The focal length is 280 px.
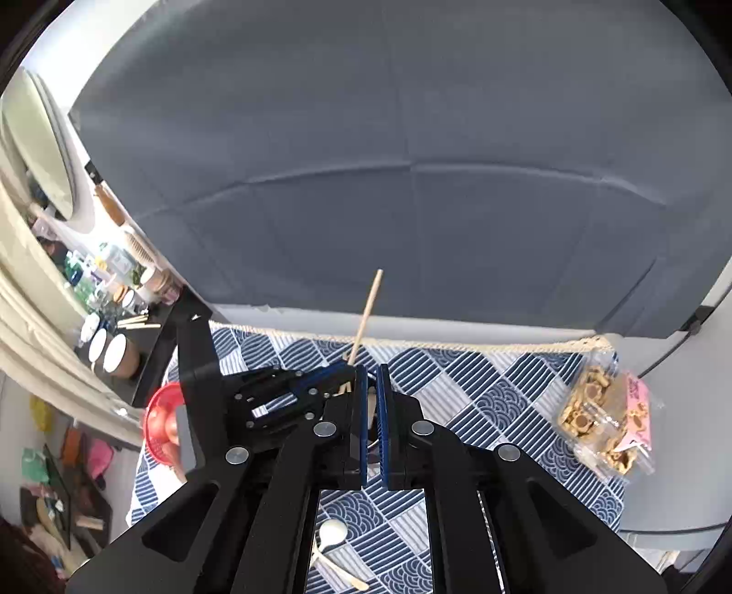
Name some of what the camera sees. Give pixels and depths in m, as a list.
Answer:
- red bowl (158, 425): 0.414 m
- blue-and-white patterned tablecloth (462, 384): 0.435 m
- white spoon (332, 535): 0.321 m

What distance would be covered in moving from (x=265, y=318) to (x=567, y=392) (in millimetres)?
646

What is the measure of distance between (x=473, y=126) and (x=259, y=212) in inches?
11.66

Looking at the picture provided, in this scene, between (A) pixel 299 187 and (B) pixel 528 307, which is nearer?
(A) pixel 299 187

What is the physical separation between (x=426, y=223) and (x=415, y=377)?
26.1 cm

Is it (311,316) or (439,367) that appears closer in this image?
(439,367)

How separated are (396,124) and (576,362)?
0.477m

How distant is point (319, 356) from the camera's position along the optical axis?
20.47 inches

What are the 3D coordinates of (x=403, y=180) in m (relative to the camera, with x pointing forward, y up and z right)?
(0.278, 0.132, 0.041)

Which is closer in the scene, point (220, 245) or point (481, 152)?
point (481, 152)

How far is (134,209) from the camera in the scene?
0.407m

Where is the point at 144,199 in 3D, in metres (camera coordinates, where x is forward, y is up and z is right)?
(0.380, 0.196, -0.413)

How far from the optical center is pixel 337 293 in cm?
50.0

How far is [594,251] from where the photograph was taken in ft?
0.895

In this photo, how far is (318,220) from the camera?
1.171ft

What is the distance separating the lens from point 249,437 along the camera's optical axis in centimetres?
19.6

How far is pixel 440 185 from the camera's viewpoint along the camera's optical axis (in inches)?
10.72

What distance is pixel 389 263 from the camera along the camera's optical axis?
40.2 centimetres
